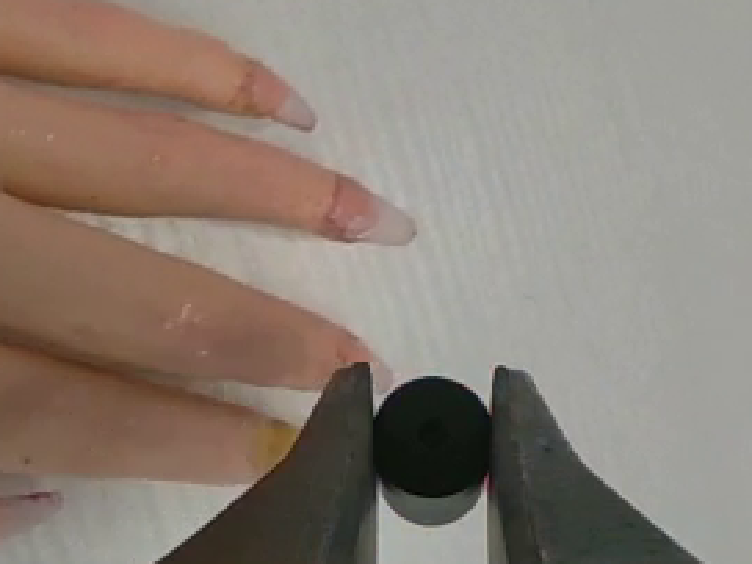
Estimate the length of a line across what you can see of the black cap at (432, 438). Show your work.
True size ≈ 2.0 cm
Endpoints: (432, 377), (432, 523)
Size in the image = 523 - 377 = 146 px
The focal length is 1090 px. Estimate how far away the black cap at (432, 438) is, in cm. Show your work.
Depth = focal length · true size / size in the image = 1090 · 2.0 / 146 = 14.9 cm
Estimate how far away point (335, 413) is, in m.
0.125
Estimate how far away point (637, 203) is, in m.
0.248
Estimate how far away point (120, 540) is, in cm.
18.0
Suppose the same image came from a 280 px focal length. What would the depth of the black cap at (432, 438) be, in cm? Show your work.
Depth = focal length · true size / size in the image = 280 · 2.0 / 146 = 3.8 cm
